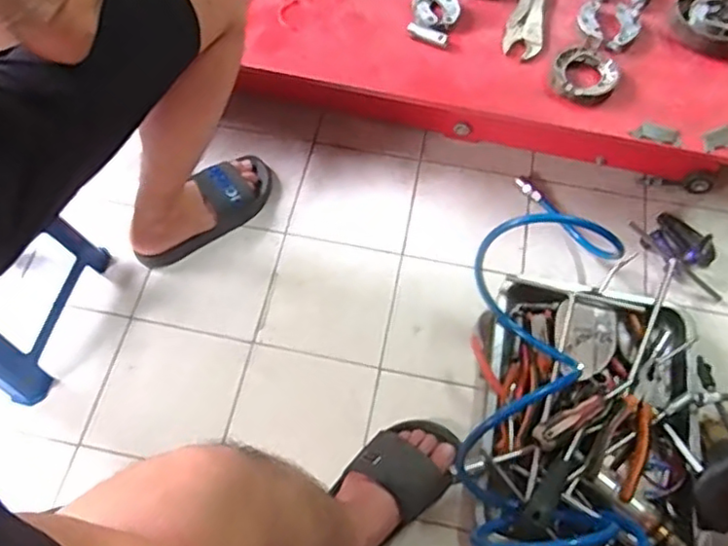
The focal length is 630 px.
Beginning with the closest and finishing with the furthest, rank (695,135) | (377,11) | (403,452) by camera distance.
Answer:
(403,452), (695,135), (377,11)

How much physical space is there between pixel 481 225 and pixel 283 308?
36.4 cm

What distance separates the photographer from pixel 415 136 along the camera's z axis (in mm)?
1158

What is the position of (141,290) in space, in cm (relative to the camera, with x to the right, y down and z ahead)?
(-36.3, 2.8, 102.2)

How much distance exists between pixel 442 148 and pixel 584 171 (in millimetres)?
259

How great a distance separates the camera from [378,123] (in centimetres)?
116.4

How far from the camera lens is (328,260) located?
105.1cm

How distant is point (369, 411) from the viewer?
0.94 m

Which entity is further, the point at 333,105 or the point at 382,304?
the point at 333,105

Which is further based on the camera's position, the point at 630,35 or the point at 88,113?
the point at 630,35

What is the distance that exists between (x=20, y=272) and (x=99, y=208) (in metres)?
0.17

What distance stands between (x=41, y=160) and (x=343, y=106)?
2.070 feet

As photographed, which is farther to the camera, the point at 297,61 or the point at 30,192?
the point at 297,61

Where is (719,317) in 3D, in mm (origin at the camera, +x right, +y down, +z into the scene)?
(577, 72, 1023)

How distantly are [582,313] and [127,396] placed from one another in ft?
2.27

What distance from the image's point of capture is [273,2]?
107.6 cm

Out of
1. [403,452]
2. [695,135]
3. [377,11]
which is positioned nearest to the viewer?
[403,452]

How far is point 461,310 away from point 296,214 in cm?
33.2

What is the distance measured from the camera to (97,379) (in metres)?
0.97

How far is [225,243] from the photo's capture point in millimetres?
1068

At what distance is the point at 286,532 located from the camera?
1.530ft

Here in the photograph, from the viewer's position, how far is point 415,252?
105.9cm

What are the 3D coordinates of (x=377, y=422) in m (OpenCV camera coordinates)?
(0.019, 0.219, 0.925)
